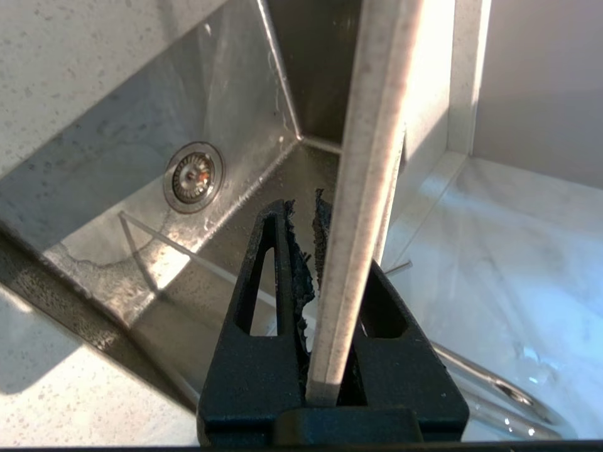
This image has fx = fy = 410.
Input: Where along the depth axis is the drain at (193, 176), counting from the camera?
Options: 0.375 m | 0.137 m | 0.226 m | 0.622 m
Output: 0.622 m
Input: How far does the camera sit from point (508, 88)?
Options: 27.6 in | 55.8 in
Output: 27.6 in
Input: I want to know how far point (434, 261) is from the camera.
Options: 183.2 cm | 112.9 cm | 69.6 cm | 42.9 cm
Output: 69.6 cm
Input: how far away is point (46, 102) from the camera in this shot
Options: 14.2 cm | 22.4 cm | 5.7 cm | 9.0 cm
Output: 22.4 cm
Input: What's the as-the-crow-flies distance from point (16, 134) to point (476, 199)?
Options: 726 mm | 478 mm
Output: 726 mm
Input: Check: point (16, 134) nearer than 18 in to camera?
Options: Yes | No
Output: Yes
